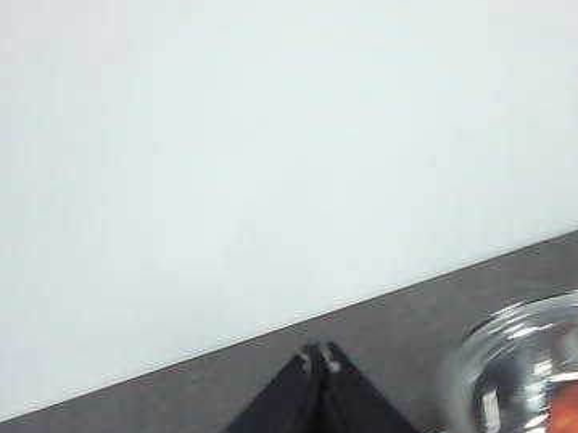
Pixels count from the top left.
### Give me the range from the camera to point <243, 12>. [millimeters] Number only.
790

### What's the camera depth reading for point <400, 132> (millimeters)? Number only.
875

### Can you tell how far point <65, 82> is from the camera (millimeters)? Number only.
761

### What's the camera depth reading for point <433, 79> (millimeters)? Number only.
869

### Give the depth of point <240, 145> relative to the camera. [millimeters] Number only.
823

### Distance between point <287, 213> and point <400, 132> please
[millimeters] Number only.
168

### Distance of point <243, 12> relative to point <392, 71> (millimeters)? Number only.
186

### Say the depth of point <287, 213>. [millimeters] Number only.
860

